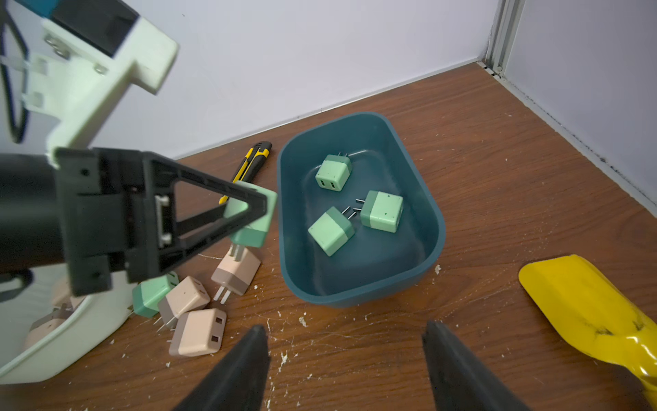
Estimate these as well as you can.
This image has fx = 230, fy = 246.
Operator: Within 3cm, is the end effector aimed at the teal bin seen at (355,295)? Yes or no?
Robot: No.
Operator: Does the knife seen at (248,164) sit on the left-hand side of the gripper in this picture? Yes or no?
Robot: Yes.
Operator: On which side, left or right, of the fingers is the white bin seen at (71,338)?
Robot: Left.
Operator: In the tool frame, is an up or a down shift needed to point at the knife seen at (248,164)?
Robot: Down.
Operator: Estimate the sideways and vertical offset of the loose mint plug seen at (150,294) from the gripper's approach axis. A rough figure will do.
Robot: Left 26cm; down 15cm.
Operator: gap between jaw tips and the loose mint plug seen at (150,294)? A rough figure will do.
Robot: 34cm.
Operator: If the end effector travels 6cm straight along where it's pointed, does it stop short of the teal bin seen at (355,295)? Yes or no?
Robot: Yes.
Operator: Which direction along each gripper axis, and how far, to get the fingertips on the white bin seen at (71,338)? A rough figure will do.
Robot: Left 32cm; down 16cm; forward 11cm.
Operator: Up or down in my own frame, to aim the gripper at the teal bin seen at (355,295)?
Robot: Down.
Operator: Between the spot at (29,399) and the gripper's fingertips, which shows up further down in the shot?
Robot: The spot at (29,399).
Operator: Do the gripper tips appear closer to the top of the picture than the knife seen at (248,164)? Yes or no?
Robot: No.
